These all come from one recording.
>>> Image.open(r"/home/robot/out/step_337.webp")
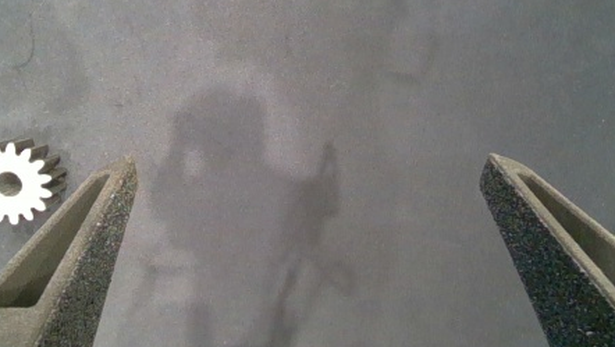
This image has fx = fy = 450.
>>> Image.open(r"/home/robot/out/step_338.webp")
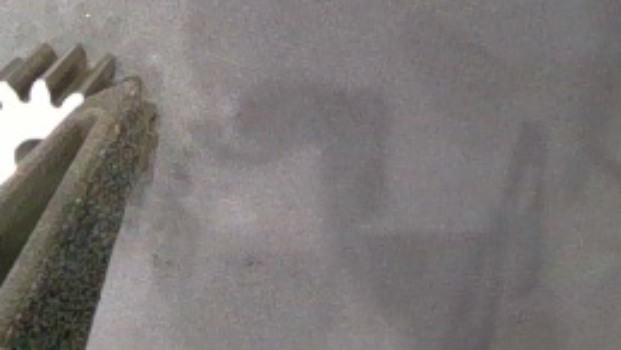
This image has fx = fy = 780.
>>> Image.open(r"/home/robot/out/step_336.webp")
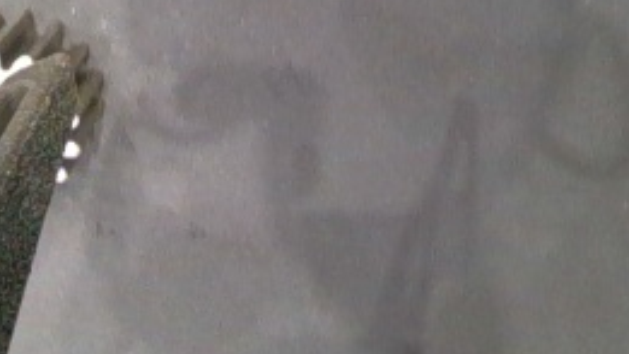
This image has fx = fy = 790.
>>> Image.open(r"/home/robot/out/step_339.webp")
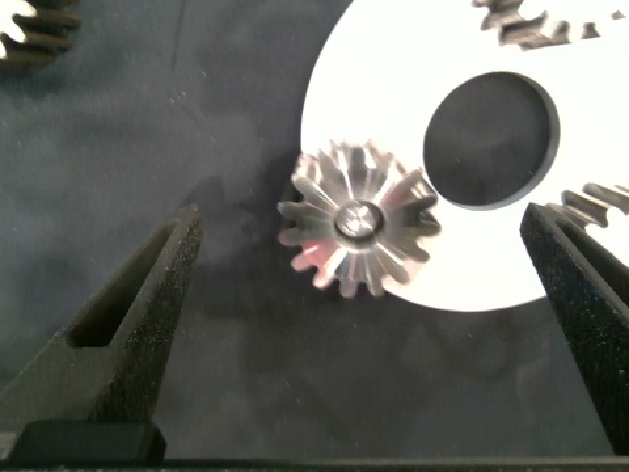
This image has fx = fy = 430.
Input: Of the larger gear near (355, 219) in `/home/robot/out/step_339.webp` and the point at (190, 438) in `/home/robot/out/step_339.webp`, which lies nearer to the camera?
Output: the larger gear near (355, 219) in `/home/robot/out/step_339.webp`
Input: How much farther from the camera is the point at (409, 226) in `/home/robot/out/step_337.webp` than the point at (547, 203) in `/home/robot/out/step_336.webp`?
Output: 8.3 cm
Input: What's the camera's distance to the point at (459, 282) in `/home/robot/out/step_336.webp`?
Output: roughly 28.3 cm
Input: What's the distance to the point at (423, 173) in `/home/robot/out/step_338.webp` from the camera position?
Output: roughly 25.2 cm
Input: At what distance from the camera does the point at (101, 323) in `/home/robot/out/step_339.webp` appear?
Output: roughly 8.4 cm
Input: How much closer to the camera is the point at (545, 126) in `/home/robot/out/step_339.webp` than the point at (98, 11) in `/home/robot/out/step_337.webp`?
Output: 12.3 cm
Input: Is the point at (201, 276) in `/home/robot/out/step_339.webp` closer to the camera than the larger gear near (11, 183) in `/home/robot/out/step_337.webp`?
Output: yes
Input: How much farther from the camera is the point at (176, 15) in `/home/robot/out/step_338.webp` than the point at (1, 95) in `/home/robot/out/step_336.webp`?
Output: 12.2 cm
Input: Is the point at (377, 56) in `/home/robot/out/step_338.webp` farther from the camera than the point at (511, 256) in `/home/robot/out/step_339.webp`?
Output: yes
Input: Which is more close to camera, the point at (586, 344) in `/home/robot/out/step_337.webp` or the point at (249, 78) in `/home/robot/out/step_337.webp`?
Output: the point at (586, 344) in `/home/robot/out/step_337.webp`
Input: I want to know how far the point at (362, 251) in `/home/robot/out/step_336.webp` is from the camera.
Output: roughly 27.6 cm
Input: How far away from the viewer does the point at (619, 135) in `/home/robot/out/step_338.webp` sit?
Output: roughly 24.0 cm
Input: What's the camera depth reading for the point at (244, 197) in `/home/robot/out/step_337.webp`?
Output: roughly 32.0 cm
